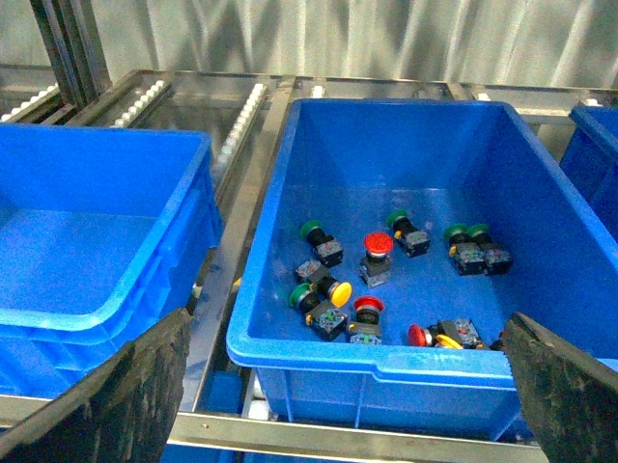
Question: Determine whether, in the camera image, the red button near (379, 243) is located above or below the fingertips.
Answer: In the camera image, the red button near (379, 243) is above the fingertips.

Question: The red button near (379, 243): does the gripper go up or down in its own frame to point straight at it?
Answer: It's down in the gripper's frame.

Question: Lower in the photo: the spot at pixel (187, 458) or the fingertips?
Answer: In the photo, the spot at pixel (187, 458) appears lower than the fingertips.

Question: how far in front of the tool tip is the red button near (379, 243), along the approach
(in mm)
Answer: Looks like 362 millimeters.

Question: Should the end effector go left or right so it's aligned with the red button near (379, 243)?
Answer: Pretty sure it's right.

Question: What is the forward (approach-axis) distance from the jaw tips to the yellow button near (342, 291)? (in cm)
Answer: Looks like 32.9 centimeters.

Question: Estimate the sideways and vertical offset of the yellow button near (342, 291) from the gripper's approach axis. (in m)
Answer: You'd move 0.037 meters right and 0.250 meters down.

